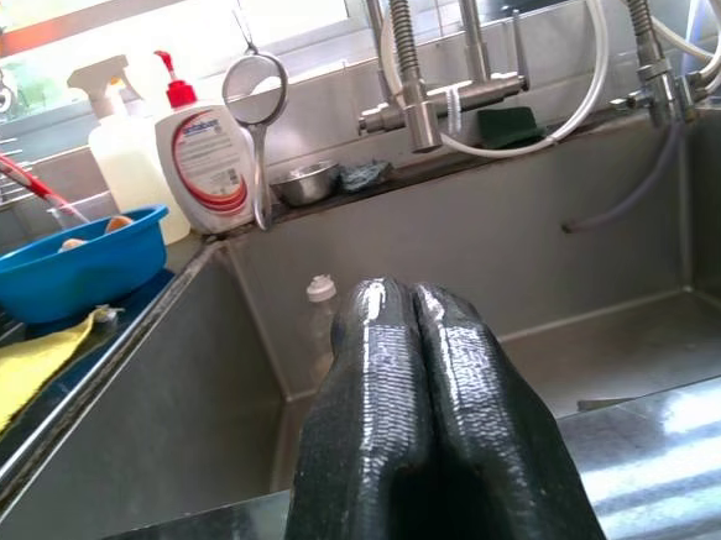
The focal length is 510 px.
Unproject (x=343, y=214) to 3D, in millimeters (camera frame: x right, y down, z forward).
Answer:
(-19, -63, 560)

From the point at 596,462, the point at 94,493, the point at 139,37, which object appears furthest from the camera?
the point at 139,37

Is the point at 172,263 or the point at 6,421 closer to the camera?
the point at 6,421

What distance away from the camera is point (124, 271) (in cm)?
41.7

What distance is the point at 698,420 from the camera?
13.1cm

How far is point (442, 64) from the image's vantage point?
57.1 cm

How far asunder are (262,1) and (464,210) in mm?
374

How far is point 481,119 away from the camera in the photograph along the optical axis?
577 millimetres

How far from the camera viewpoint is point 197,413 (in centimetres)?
38.4

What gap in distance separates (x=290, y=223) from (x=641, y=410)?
1.513 ft

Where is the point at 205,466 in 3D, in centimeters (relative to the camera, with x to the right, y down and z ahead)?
(-11.6, 14.7, 37.1)

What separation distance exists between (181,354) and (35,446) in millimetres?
155

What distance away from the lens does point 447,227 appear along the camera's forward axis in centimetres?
56.9

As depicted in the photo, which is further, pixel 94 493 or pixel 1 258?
pixel 1 258

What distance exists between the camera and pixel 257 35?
642mm

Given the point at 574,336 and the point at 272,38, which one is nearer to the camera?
the point at 574,336

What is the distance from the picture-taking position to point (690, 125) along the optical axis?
51.6 centimetres

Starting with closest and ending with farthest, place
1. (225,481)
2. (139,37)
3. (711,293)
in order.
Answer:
(225,481), (711,293), (139,37)

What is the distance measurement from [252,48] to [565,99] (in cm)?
37.1

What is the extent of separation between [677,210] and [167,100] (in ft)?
1.947

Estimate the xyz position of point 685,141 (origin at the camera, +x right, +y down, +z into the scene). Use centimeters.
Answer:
(35.6, -14.1, 52.9)

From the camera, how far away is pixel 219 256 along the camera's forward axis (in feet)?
1.782

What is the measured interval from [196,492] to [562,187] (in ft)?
1.552
